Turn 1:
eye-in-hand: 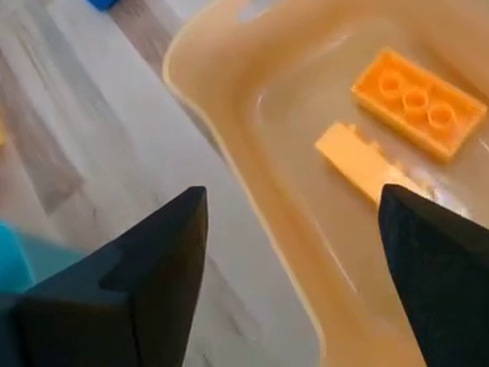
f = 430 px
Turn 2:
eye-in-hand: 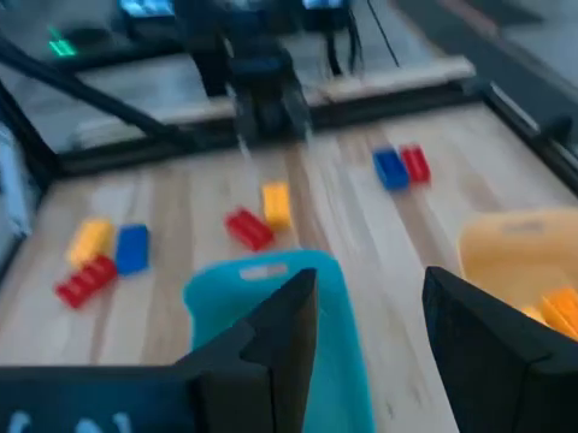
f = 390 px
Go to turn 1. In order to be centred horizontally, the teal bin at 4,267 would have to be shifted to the right.
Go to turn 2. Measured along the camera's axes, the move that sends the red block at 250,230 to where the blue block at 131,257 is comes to 5.4 inches to the left, 1.2 inches down and 0.7 inches back.
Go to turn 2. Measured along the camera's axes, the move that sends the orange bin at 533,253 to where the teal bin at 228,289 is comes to 12.2 inches to the left, 1.3 inches down and 1.0 inches back.
